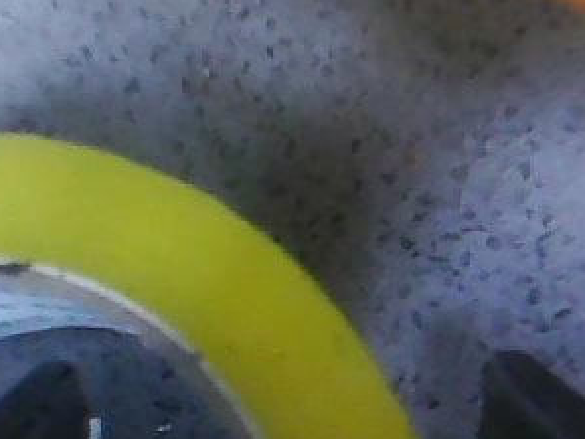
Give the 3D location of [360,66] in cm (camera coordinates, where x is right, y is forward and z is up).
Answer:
(1.1, 16.1, 2.5)

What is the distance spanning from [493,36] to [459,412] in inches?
2.39

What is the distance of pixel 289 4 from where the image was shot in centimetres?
16.4

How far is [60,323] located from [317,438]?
0.206 ft

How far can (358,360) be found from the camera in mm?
100

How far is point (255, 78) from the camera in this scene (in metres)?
0.161

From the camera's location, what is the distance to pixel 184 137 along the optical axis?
0.523 ft

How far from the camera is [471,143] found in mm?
157

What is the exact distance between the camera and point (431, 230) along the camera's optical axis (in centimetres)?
15.4

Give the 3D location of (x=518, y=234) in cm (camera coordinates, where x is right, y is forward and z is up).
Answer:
(3.5, 15.3, -0.2)

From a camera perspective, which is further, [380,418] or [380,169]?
[380,169]

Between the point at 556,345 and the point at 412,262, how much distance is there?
0.97 inches

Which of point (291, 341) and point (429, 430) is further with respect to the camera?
point (429, 430)

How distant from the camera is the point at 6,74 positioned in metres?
0.164

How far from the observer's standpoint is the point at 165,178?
105 millimetres

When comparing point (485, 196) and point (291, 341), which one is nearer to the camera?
point (291, 341)

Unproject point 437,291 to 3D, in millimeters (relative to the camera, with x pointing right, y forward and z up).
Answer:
(22, 151, -11)

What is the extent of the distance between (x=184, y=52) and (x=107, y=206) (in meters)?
0.068

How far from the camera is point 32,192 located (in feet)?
0.333
